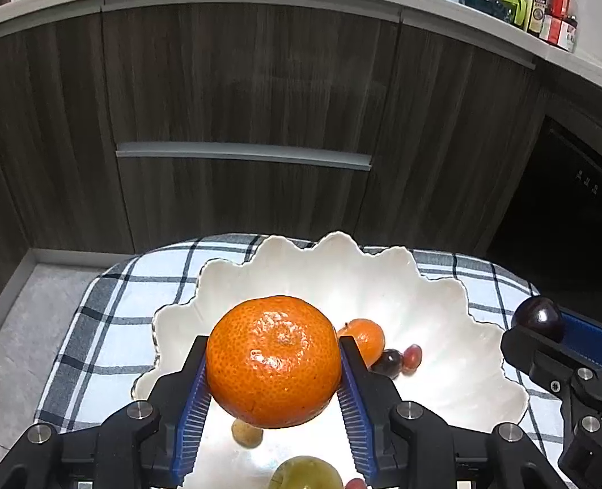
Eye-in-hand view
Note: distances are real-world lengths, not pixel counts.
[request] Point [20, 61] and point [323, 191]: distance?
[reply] Roughly 79.4 cm
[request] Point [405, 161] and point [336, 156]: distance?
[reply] Roughly 16.3 cm
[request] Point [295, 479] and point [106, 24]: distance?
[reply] Roughly 77.2 cm
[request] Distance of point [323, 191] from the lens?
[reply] Roughly 80.8 cm
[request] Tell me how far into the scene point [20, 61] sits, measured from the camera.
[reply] Roughly 51.0 cm
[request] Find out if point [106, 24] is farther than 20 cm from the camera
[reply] Yes
